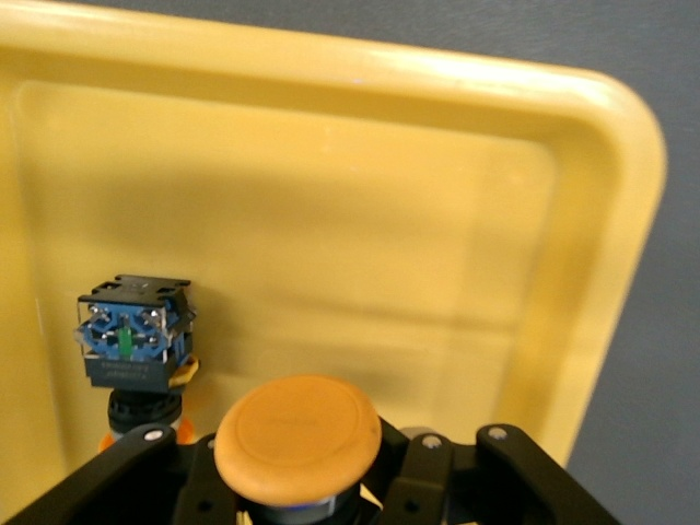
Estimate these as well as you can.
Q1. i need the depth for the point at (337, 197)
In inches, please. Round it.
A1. about 7 inches

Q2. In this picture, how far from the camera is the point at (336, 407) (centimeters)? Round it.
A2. about 11 centimeters

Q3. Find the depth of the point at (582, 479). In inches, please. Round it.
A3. about 9 inches

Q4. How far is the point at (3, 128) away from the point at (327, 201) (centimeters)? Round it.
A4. about 13 centimeters

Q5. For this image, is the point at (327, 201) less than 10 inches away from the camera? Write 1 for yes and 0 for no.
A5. 1

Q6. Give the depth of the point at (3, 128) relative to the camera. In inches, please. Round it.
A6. about 6 inches

